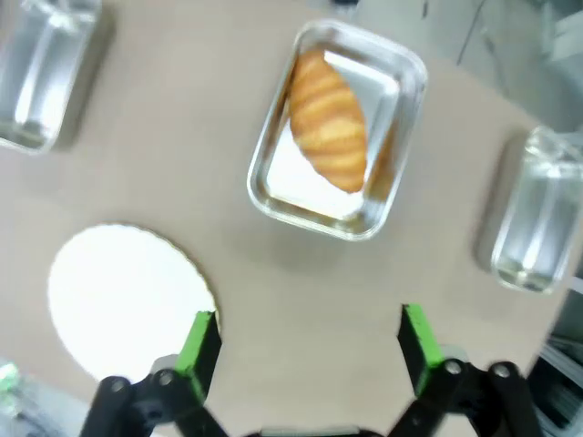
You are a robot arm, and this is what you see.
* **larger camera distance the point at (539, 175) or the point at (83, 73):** the point at (539, 175)
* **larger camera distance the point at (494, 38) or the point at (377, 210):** the point at (494, 38)
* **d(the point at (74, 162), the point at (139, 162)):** 8.8 centimeters
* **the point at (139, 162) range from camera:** 31.9 centimeters
